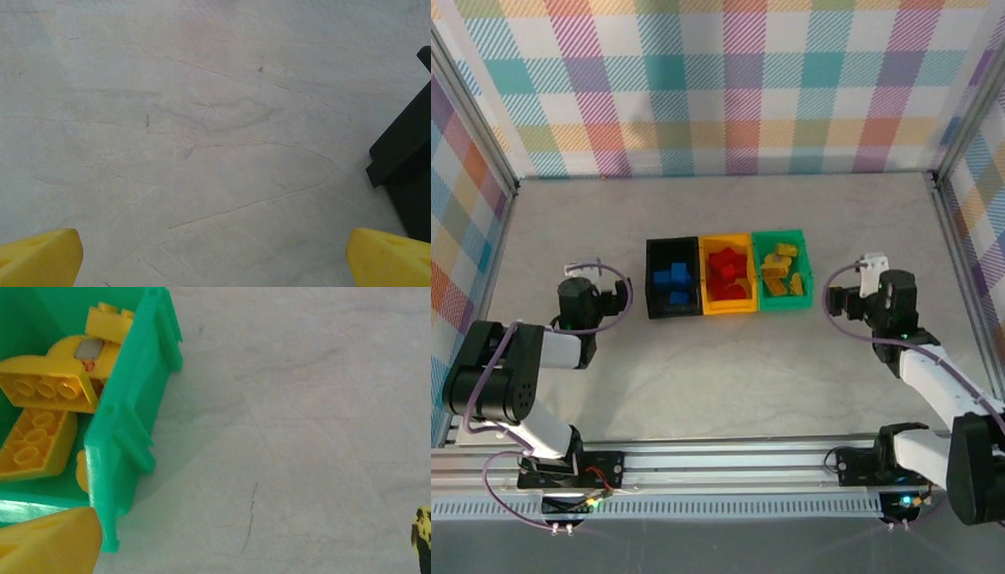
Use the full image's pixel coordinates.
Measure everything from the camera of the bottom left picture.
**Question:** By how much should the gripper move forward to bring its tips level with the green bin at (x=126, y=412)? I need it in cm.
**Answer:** 7.6 cm

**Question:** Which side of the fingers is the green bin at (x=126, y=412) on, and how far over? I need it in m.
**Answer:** left: 0.066 m

